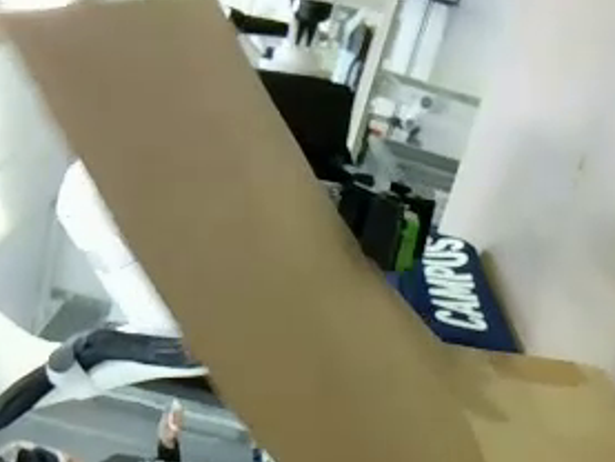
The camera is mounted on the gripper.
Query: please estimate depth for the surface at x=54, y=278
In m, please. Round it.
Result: Its depth is about 5.98 m.
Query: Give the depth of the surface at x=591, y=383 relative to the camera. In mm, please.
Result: Roughly 347 mm from the viewpoint.
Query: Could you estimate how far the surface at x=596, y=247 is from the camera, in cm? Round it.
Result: Approximately 45 cm.
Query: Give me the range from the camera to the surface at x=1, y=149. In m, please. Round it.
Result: The camera is 4.38 m from the surface at x=1, y=149.
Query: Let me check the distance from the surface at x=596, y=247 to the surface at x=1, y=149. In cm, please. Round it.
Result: roughly 440 cm
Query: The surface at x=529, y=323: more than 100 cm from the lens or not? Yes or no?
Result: No.
